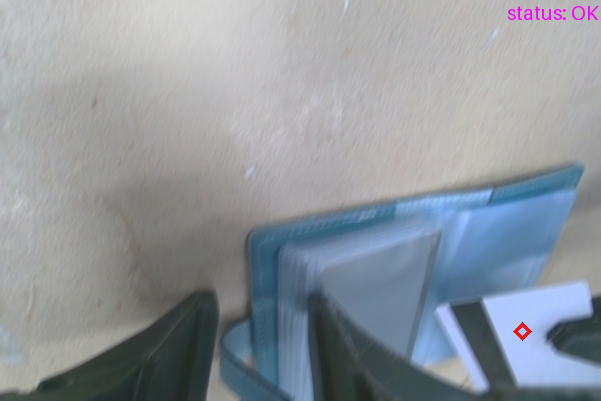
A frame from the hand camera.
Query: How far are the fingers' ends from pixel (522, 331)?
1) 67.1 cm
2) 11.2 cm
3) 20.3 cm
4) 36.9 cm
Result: 2)
